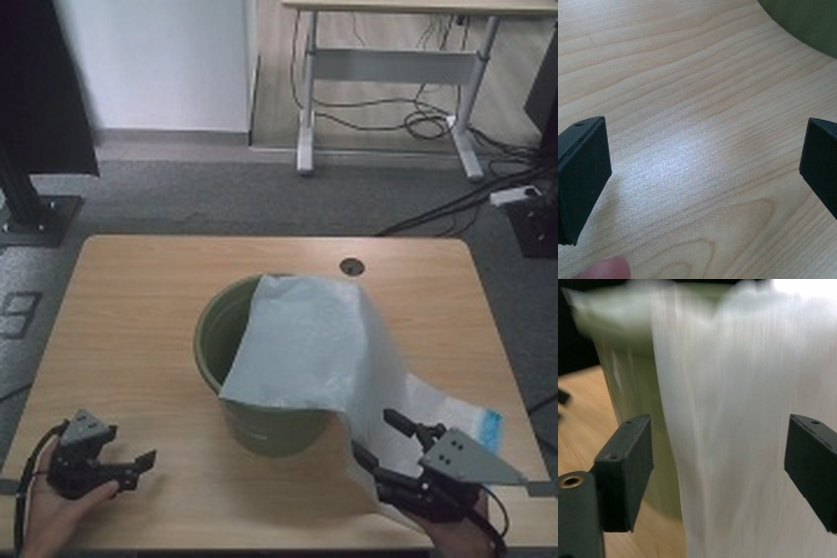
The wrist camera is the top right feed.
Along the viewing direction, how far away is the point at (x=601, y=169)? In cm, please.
~9.4 centimeters
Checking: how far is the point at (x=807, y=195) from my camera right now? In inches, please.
~5.2 inches
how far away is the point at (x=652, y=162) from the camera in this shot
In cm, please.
~12.5 centimeters
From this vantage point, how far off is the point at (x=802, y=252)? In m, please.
~0.118 meters
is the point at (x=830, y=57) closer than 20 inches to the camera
yep
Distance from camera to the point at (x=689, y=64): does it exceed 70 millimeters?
yep
